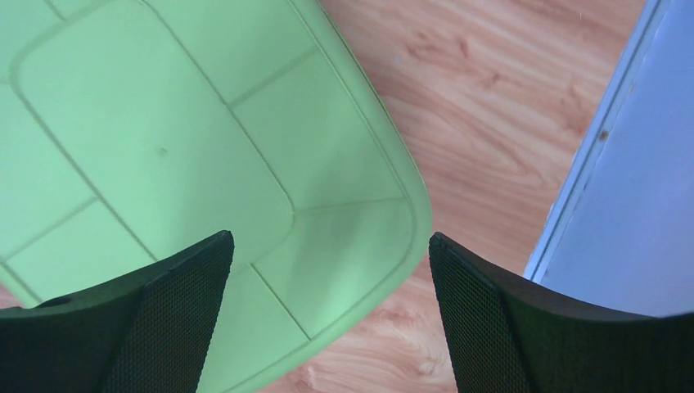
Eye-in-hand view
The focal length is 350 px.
Operator: Distance from point (270,160) to point (400,54)?
A: 15.3 centimetres
B: 9.0 centimetres
Robot: A: 15.3 centimetres
Operator: Checking: how far is point (400,54) from my camera right now?
A: 45.5 centimetres
B: 72.1 centimetres
C: 28.7 centimetres
D: 114.1 centimetres
Robot: C: 28.7 centimetres
Operator: Work out how far point (276,194) is from point (338,33).
A: 10.2 centimetres
B: 7.2 centimetres
Robot: A: 10.2 centimetres
Operator: Range to point (338,33)?
A: 20.7 centimetres
B: 7.9 centimetres
C: 12.8 centimetres
D: 4.9 centimetres
Robot: A: 20.7 centimetres
Operator: Determine whether point (270,160) is positioned at a distance of less than 30 centimetres from the camera.
A: Yes
B: No
Robot: A: Yes
Operator: Range to point (276,194)?
A: 20.9 centimetres
B: 41.3 centimetres
Robot: A: 20.9 centimetres
Operator: Is point (178,345) more than 20 centimetres from where the picture was taken?
A: Yes
B: No
Robot: B: No
